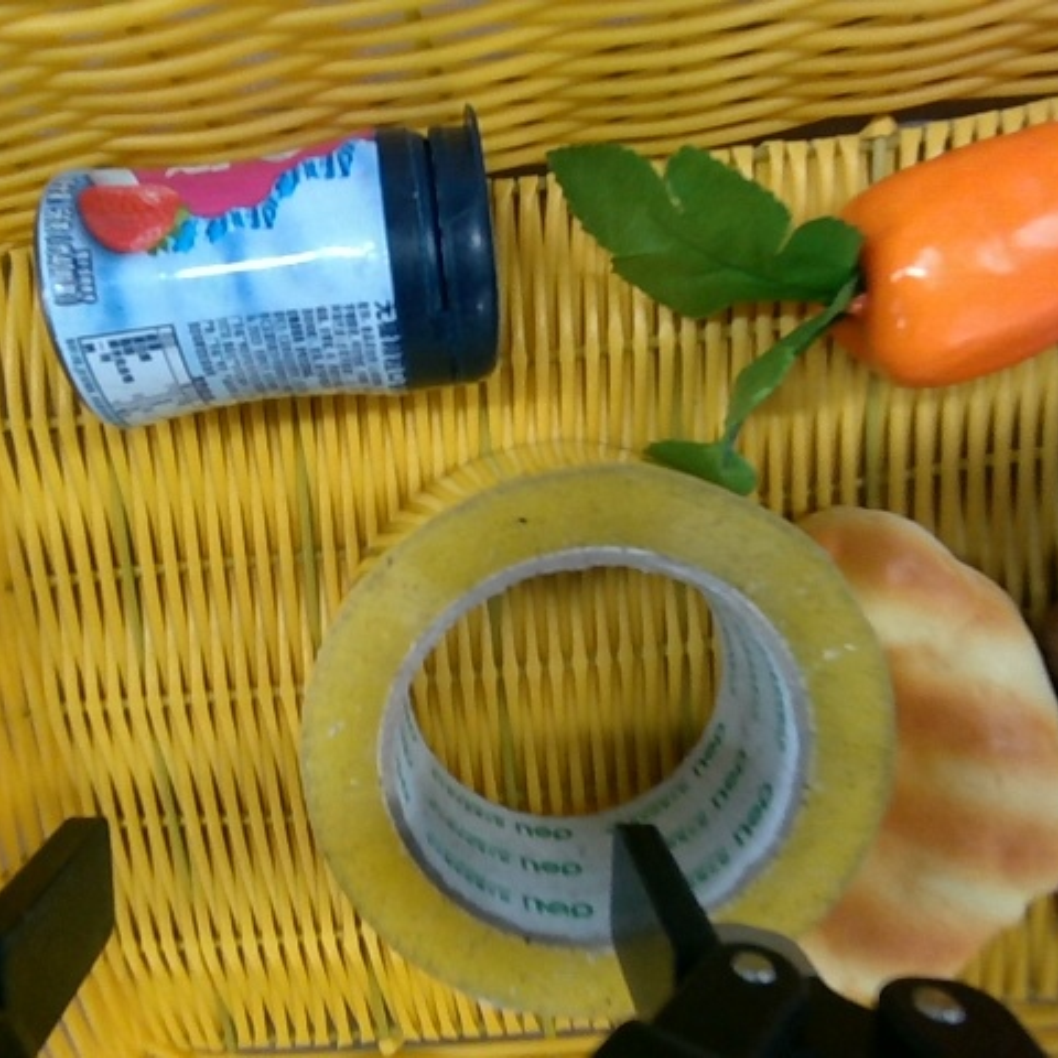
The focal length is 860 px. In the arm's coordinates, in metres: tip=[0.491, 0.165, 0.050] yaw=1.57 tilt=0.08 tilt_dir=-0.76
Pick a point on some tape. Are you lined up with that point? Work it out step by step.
Tape: at (488, 891)
Going straight down, the gripper lands at: (371, 838)
Gap right in the picture: about 0.023 m
Gap up in the picture: about -0.018 m
Picture right, in the arm's axes = (cos(yaw), sin(yaw)) = (cos(1.57), sin(1.57)) = (0.001, 1.000)
Picture up, in the arm's axes = (-sin(yaw), cos(yaw)) = (-1.000, 0.001)
Move = gap right * picture right + gap up * picture up = 0.023 * (0.001, 1.000) + (-0.018) * (-1.000, 0.001) = (0.018, 0.023) m
Goal = tip + move = (0.491, 0.165) + (0.018, 0.023) = (0.509, 0.188) m
Distance to move = sqrt(0.018^2 + 0.023^2) = 0.029 m
Lined up (within 0.02 m)? 0.029 >= 0.02, so no
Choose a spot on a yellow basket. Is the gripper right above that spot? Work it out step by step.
Yellow basket: at (20, 616)
Going straight down, the gripper lands at: (371, 838)
Gap right in the picture: about -0.091 m
Gap up in the picture: about 0.031 m
Picture right, in the arm's axes = (cos(yaw), sin(yaw)) = (cos(1.57), sin(1.57)) = (0.001, 1.000)
Picture up, in the arm's axes = (-sin(yaw), cos(yaw)) = (-1.000, 0.001)
Move = gap right * picture right + gap up * picture up = -0.091 * (0.001, 1.000) + 0.031 * (-1.000, 0.001) = (-0.031, -0.091) m
Goal = tip + move = (0.491, 0.165) + (-0.031, -0.091) = (0.460, 0.074) m
Distance to move = sqrt((-0.031)^2 + (-0.091)^2) = 0.096 m
Lined up (within 0.02 m)? 0.096 >= 0.02, so no
